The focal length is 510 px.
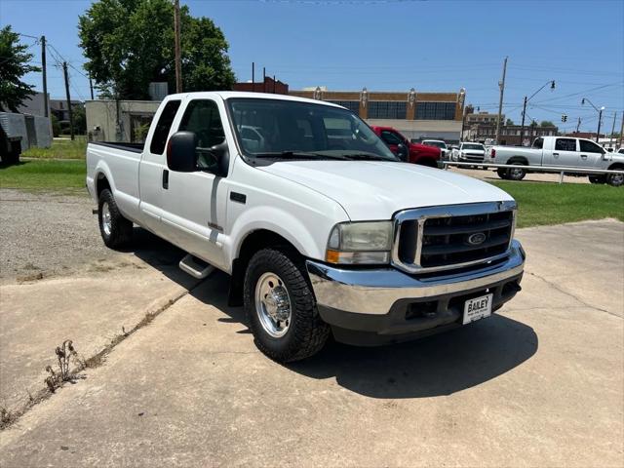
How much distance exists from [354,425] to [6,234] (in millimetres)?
6476

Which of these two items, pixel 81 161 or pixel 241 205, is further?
pixel 81 161

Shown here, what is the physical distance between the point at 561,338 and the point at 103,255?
5280 mm

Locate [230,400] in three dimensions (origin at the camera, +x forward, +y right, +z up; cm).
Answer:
(320, -51, -105)

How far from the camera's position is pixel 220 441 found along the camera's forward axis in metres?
2.79

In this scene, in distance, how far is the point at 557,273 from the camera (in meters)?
6.55

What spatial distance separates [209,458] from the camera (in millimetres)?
2643

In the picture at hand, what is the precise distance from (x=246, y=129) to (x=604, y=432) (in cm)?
331

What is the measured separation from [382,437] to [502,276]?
1.47 meters

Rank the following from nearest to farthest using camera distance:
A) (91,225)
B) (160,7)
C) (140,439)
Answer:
1. (140,439)
2. (91,225)
3. (160,7)

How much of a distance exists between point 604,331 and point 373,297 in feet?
9.58

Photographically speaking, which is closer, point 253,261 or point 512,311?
point 253,261

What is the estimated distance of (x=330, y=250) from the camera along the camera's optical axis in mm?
3082

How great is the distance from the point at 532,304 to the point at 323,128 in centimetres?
289

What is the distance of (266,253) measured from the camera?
358 cm

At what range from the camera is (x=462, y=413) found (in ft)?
10.5

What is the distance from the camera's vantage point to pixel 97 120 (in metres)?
43.2

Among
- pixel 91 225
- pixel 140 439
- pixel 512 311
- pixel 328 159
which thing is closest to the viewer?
pixel 140 439

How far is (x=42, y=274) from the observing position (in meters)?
5.52

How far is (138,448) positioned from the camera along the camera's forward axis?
270 cm

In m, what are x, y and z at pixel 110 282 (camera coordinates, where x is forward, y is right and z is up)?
(5.39, -2.14, -0.51)

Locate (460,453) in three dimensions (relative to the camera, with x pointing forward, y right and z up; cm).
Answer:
(279, 82, -121)

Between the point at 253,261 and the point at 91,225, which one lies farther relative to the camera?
the point at 91,225
